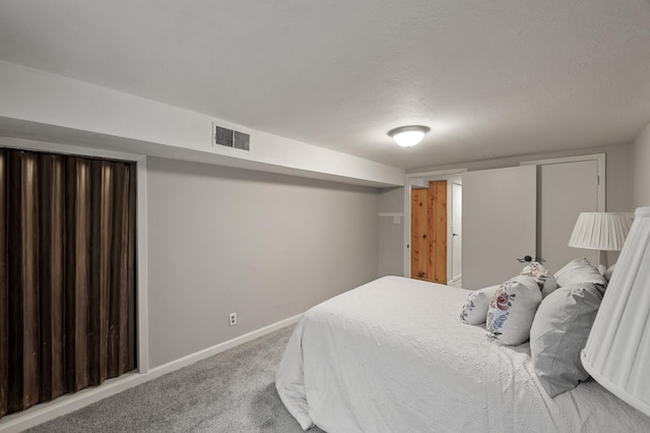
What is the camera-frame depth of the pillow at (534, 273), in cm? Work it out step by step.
Edge pixels: (522, 268), (544, 285)
Physical size parallel to the image plane ≈ 18.3 cm
Apparent size = sqrt((544 - 522)^2 + (285 - 268)^2) = 28 px
Focal length ≈ 280 px
Distance = focal length * physical size / apparent size = 280 * 18.3 / 28 = 183.0 cm
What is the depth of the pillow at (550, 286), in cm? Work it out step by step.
Edge pixels: (552, 274), (543, 297)
Physical size parallel to the image plane ≈ 15.5 cm
Apparent size = sqrt((552 - 543)^2 + (297 - 274)^2) = 25 px
Distance = focal length * physical size / apparent size = 280 * 15.5 / 25 = 173.6 cm
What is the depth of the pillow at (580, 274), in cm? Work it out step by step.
Edge pixels: (554, 277), (603, 275)
Physical size parallel to the image plane ≈ 30.4 cm
Apparent size = sqrt((603 - 554)^2 + (277 - 275)^2) = 49 px
Distance = focal length * physical size / apparent size = 280 * 30.4 / 49 = 173.7 cm
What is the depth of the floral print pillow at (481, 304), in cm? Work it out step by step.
Edge pixels: (488, 286), (473, 325)
Physical size parallel to the image plane ≈ 26.8 cm
Apparent size = sqrt((488 - 473)^2 + (325 - 286)^2) = 42 px
Distance = focal length * physical size / apparent size = 280 * 26.8 / 42 = 178.7 cm
